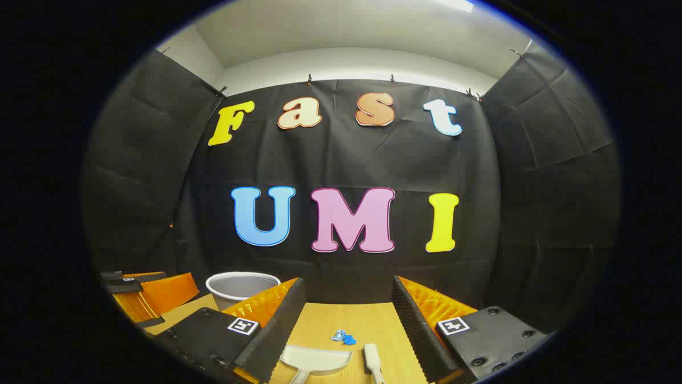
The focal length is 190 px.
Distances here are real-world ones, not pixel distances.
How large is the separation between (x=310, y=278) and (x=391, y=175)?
2.020ft

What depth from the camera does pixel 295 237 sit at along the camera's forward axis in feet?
2.399

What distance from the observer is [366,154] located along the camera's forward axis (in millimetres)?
783

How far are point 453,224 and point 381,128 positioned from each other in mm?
604

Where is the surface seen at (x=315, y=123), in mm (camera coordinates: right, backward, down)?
(-125, -832, -381)

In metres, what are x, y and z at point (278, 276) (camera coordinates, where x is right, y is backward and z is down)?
(-0.285, -0.705, 0.426)

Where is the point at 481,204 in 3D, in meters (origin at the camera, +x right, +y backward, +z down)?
(0.673, -0.689, 0.058)

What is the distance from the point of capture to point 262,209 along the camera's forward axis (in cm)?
76.3

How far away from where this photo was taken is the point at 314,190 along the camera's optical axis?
2.507 ft

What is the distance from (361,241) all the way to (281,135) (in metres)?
0.673

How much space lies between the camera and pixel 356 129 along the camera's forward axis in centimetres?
81.3

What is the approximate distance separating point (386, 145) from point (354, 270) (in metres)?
0.639

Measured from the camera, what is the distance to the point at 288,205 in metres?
0.758

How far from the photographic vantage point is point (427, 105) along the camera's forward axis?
81.8cm

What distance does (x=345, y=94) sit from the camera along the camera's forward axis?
869mm

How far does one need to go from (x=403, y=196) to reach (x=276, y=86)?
104.7cm

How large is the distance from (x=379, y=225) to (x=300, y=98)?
0.850 m

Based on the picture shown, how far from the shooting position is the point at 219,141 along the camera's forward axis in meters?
0.841
